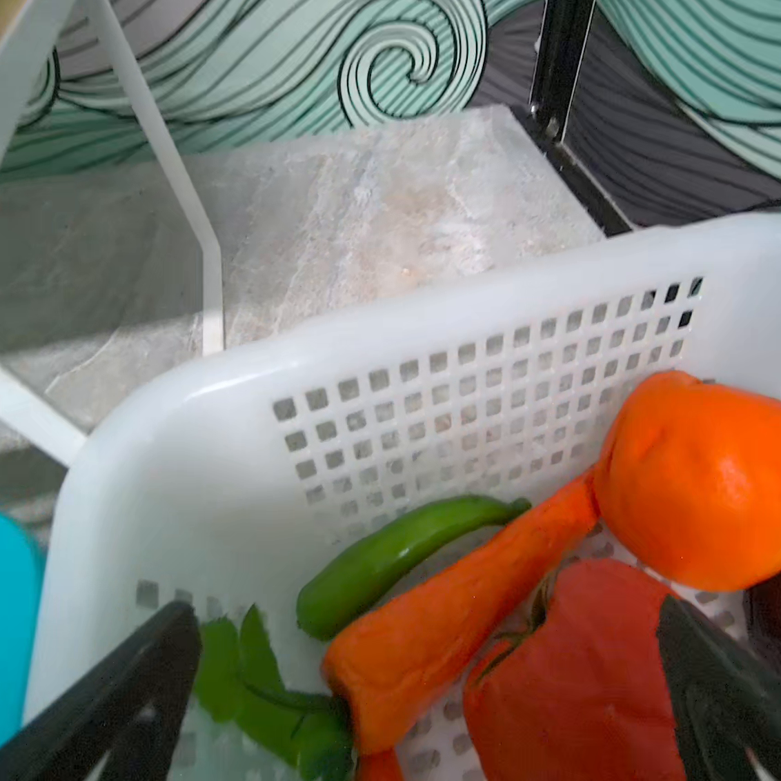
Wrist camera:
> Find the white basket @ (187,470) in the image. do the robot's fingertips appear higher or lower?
In the image, the robot's fingertips appear lower than the white basket @ (187,470).
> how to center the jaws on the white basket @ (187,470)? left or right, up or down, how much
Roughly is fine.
Needs 63 mm left and 5 mm up to point at the white basket @ (187,470).
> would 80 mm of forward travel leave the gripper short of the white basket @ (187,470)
No
